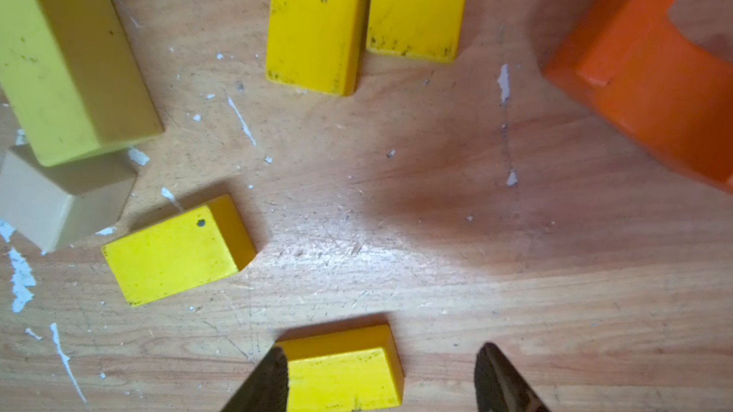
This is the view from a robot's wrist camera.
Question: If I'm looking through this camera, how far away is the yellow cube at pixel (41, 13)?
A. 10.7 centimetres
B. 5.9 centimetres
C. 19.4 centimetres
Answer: A

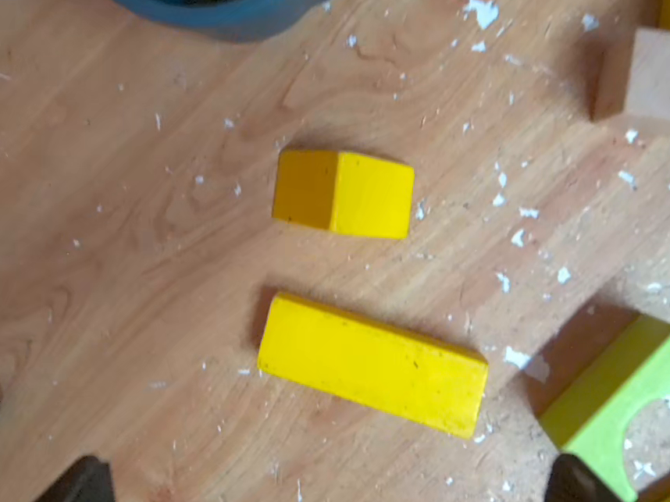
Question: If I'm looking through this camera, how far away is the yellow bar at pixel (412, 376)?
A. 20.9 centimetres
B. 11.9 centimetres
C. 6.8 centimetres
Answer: A

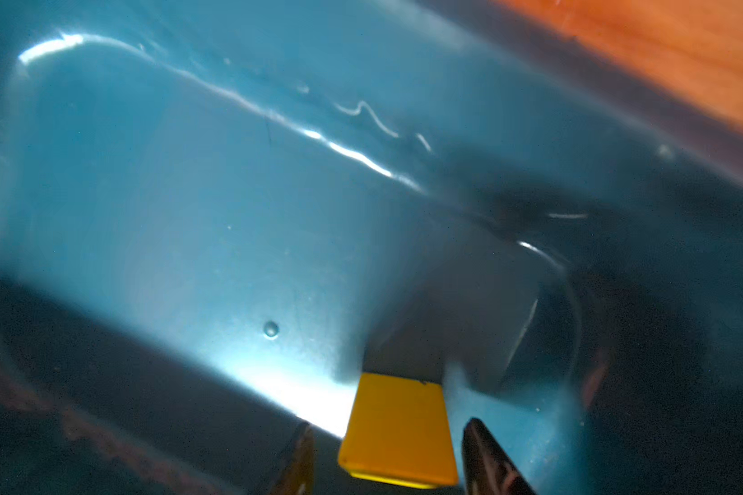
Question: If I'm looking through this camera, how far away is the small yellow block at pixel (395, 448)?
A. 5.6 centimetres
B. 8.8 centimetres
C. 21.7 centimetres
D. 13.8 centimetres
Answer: B

